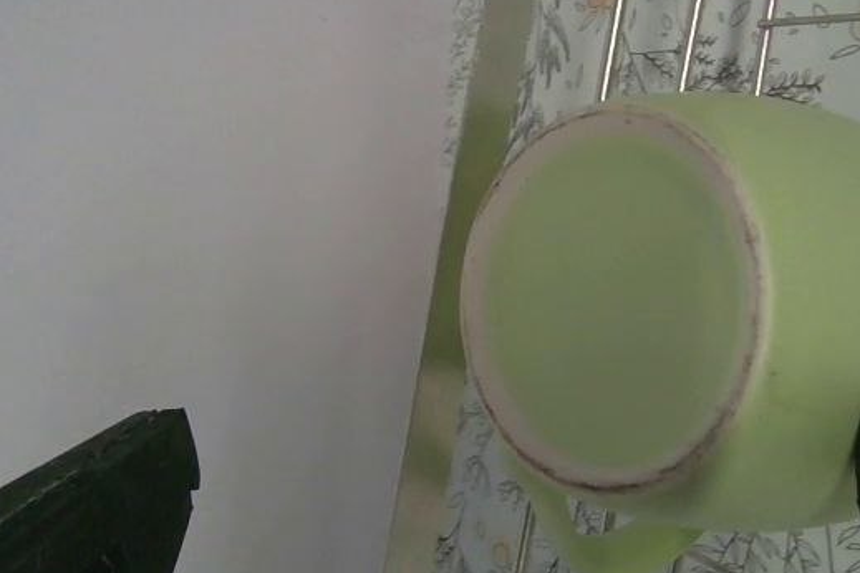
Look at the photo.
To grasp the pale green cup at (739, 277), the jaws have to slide right.
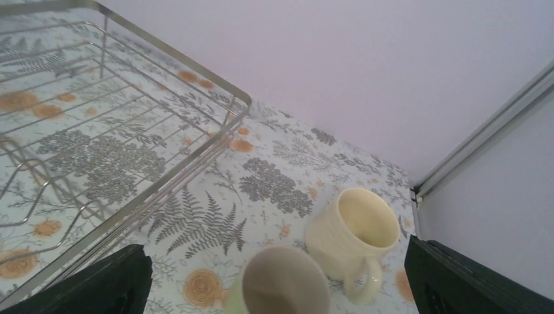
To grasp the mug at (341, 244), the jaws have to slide right.
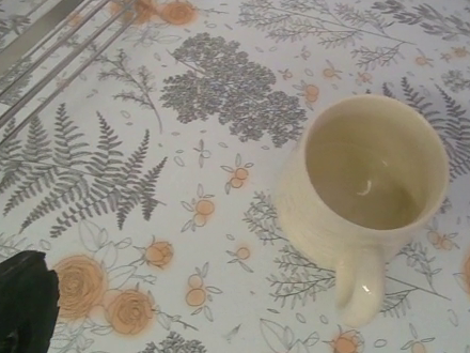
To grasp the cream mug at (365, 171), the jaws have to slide right.
